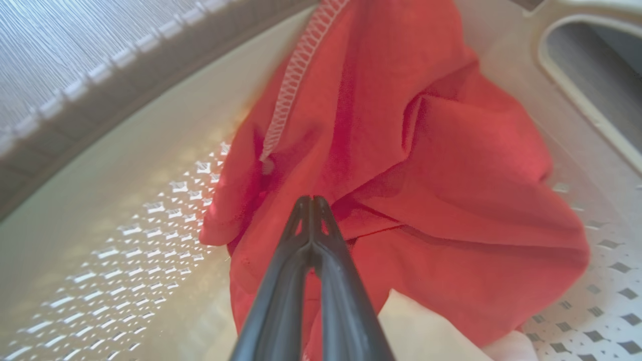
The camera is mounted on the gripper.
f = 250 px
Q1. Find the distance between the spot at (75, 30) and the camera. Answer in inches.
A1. ~9.6in

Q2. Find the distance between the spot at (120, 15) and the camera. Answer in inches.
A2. ~10.0in

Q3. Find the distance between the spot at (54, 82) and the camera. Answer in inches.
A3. ~9.0in

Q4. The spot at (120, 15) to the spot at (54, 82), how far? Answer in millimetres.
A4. ~97mm

